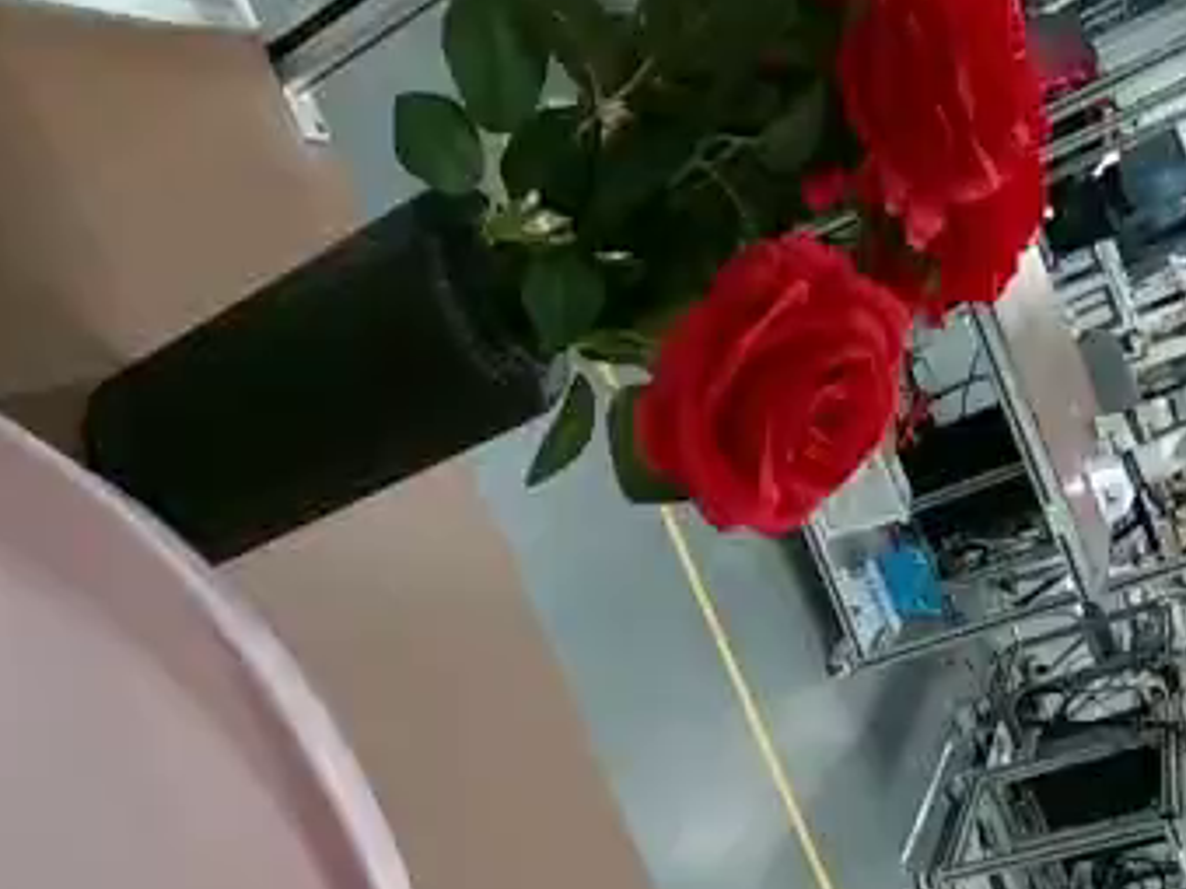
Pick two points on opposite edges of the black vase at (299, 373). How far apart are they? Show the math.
Real size ≈ 8.9 cm
Opposite edges: (259, 294), (361, 497)
Size in the image = √((361 - 259)² + (497 - 294)²) = 227 px
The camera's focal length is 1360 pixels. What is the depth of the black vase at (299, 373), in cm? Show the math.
Depth = focal length × real size / size in the image = 1360 × 8.9 / 227 = 53.3 cm
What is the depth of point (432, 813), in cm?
69.9
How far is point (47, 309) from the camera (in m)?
0.584
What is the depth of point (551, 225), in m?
0.503
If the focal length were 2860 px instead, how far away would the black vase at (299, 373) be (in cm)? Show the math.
Depth = focal length × real size / size in the image = 2860 × 8.9 / 227 = 112.1 cm
